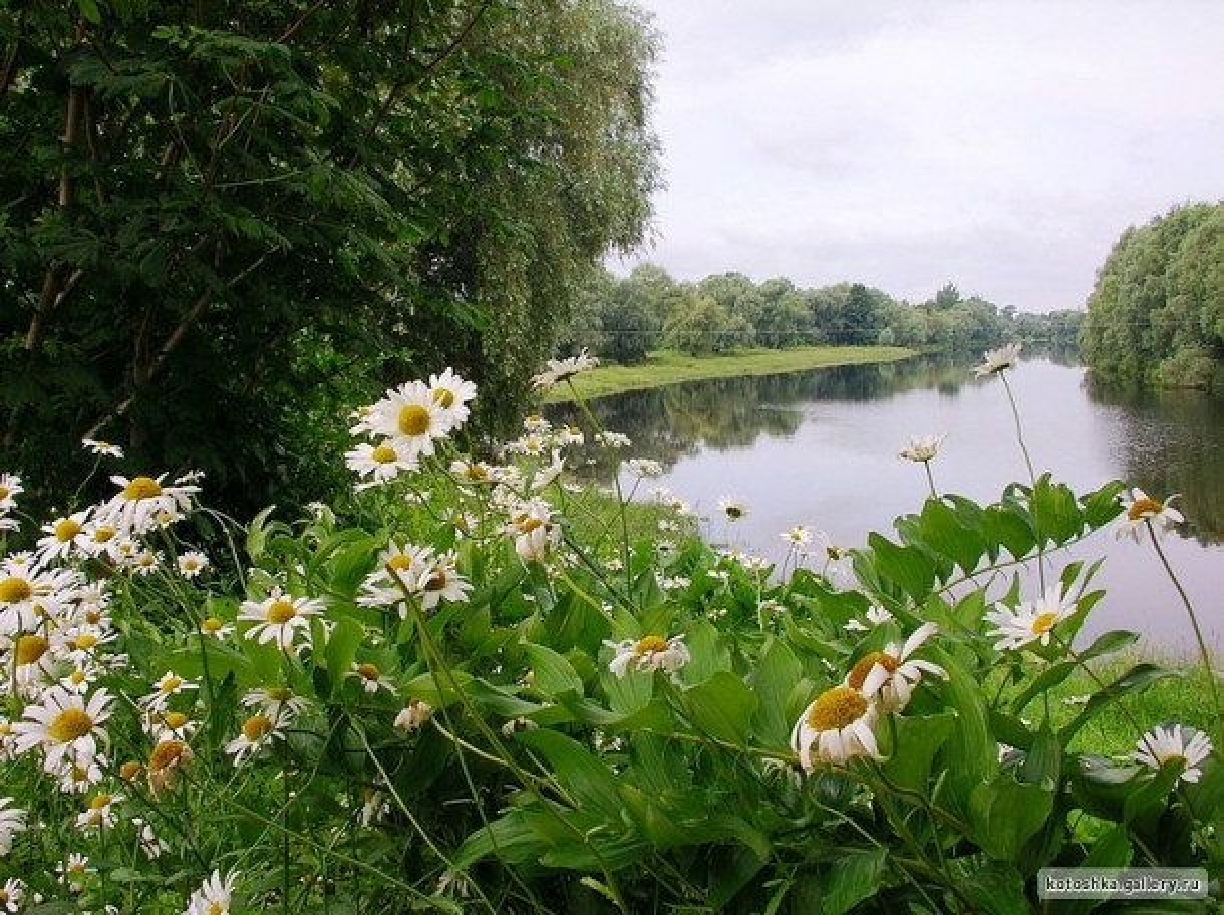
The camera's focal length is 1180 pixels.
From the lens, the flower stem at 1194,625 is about 84.2 centimetres away.
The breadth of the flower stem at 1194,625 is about 0.3 centimetres.
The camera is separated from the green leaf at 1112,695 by 83.1 centimetres.
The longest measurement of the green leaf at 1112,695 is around 8.7 centimetres.
